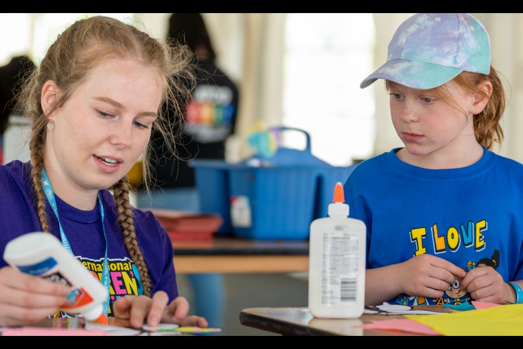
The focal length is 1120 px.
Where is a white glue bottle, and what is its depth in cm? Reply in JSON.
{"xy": [336, 263], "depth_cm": 147.9}
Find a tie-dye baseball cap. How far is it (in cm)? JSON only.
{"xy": [435, 50], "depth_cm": 173.7}
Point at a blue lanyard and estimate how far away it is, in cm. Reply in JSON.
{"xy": [64, 238], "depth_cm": 165.1}
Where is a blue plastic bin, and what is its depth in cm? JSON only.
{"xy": [268, 192], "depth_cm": 281.8}
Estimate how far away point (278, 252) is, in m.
2.638
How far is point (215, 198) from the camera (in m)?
2.967
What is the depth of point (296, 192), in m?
2.826
